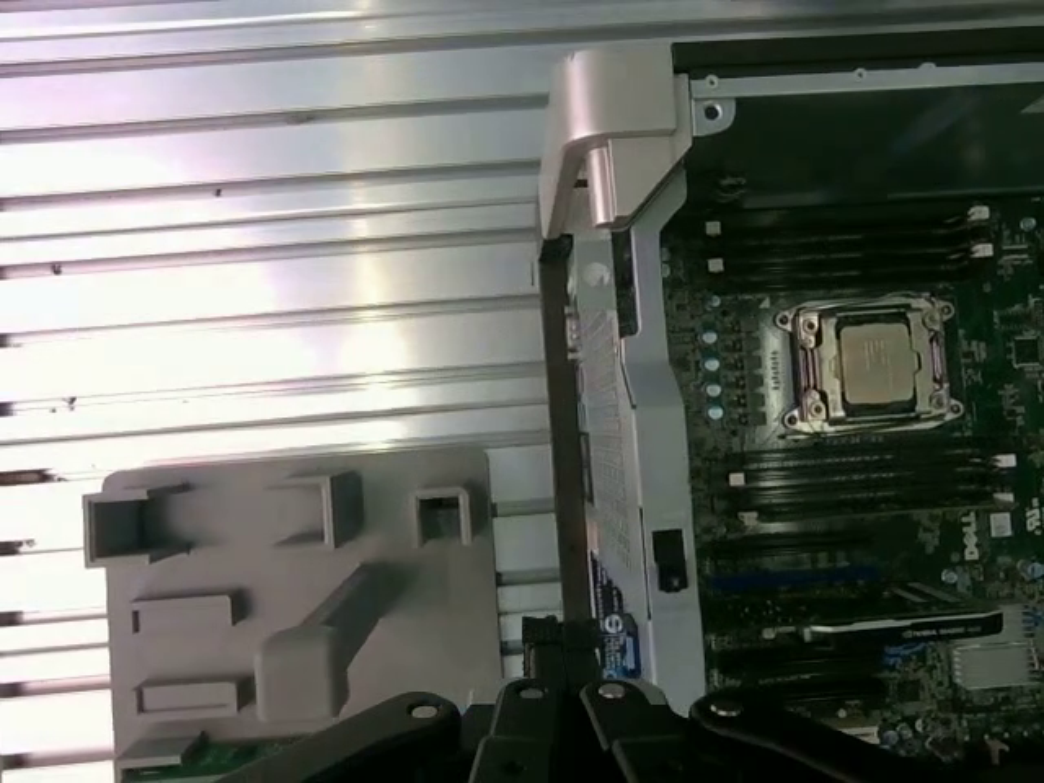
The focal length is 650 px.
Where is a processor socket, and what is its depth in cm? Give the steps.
Position in the image: (868, 354)
Edges: (794, 371), (943, 358)
Apparent span = √((943 − 794)² + (371 − 358)²) = 150 px
Real span ≈ 8.5 cm
Distance = focal length × real span ÷ apparent span = 650 × 8.5 ÷ 150 = 36.8 cm
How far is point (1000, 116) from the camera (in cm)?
26.3
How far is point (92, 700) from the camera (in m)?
0.364
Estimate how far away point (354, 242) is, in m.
0.377
